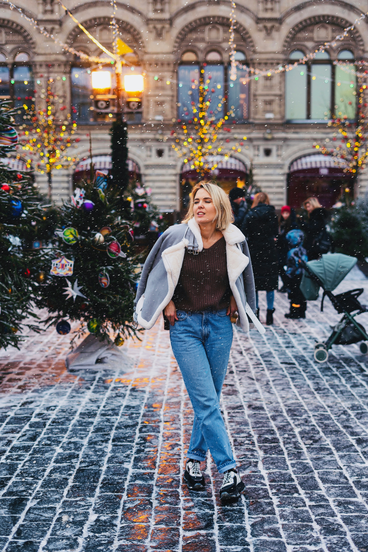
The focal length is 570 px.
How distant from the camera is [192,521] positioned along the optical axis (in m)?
3.41

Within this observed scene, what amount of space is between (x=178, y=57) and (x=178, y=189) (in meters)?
6.25

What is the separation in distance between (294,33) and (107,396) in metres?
25.8

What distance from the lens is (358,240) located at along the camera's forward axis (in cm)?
1484

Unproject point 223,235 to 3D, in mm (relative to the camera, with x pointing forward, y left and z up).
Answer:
(3658, -253, 260)

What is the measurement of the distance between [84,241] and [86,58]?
74.7 feet

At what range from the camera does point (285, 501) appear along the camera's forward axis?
3.63 meters

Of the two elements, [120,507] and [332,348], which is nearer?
[120,507]

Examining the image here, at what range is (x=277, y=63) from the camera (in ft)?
89.3

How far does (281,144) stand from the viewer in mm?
27688

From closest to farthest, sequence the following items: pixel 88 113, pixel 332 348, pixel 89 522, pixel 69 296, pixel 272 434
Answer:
pixel 89 522 → pixel 272 434 → pixel 69 296 → pixel 332 348 → pixel 88 113

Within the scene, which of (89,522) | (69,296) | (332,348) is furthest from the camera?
(332,348)

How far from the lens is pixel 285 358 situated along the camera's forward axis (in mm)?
6973

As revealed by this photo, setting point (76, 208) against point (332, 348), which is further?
point (332, 348)

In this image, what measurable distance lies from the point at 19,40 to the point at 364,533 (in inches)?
1142

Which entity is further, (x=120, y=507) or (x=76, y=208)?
(x=76, y=208)

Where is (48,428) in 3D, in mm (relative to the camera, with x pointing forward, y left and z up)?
(4816, 1145, -1291)

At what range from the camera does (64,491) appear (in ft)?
12.4

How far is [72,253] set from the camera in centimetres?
628

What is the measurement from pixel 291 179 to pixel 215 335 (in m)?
25.6

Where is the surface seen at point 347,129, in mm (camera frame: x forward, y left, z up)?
(26859, -7695, 6920)

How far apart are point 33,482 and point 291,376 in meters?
3.26

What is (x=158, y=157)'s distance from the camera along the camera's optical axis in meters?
27.8
